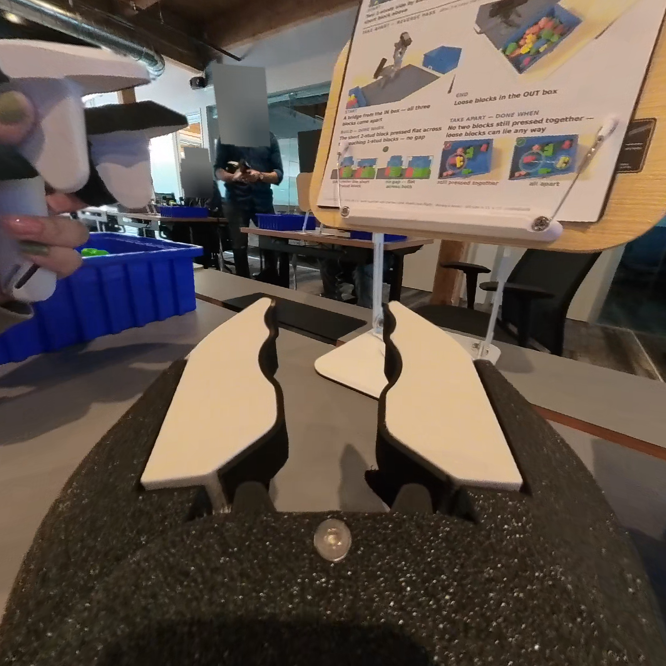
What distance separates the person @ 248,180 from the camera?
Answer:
Close to 268.6 centimeters.
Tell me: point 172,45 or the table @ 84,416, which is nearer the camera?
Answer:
It's the table @ 84,416.
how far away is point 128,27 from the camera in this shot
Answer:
391.7 centimeters.
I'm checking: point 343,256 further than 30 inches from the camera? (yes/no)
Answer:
yes
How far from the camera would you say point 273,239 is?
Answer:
Looks like 221.9 centimeters.
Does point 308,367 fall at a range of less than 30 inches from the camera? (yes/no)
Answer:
yes
